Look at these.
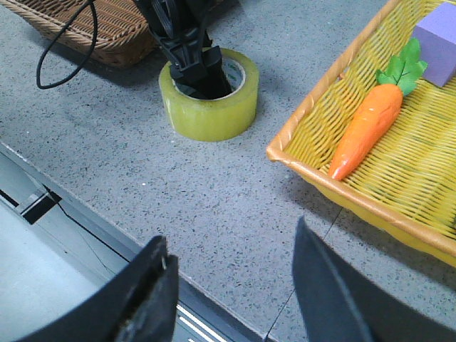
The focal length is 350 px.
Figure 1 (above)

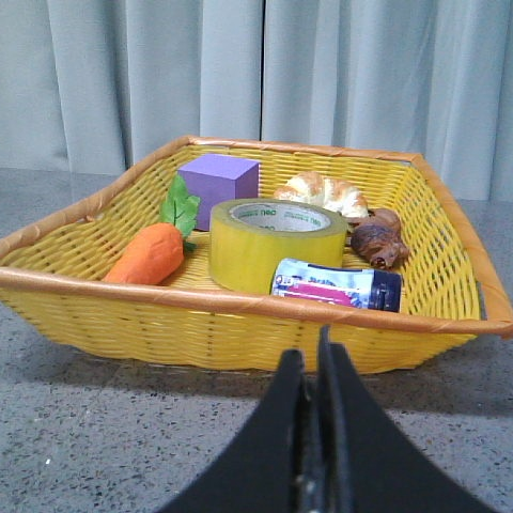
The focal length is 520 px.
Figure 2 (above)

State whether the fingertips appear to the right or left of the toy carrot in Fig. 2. Right
